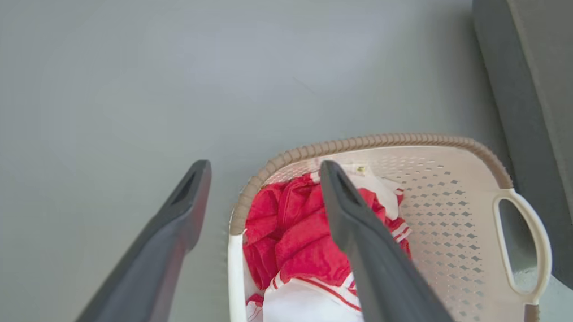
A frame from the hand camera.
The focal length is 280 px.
Q: distance from camera to the basket located at (460, 208), in m?
A: Roughly 0.308 meters
Q: If I'm looking through this camera, how far away is the grey block located at (561, 100), in m?
A: Roughly 0.348 meters
Q: How far off is pixel (344, 70) from whoever took this picture, in m?
A: Roughly 0.408 meters
Q: Estimate the camera's range to pixel (209, 133). (in m)
A: Roughly 0.317 meters
